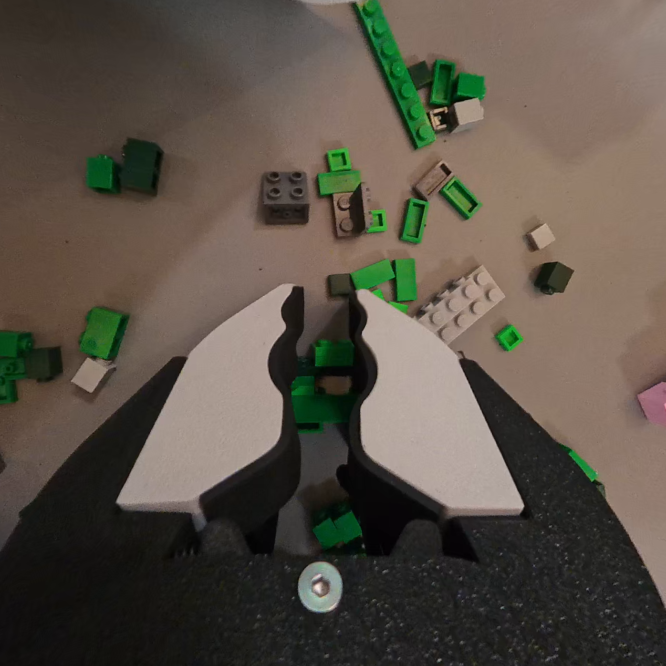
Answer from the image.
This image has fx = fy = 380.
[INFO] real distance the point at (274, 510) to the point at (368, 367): 4 cm
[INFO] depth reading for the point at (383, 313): 11 cm
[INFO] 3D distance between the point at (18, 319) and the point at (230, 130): 10 cm
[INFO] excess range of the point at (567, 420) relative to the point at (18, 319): 3 cm
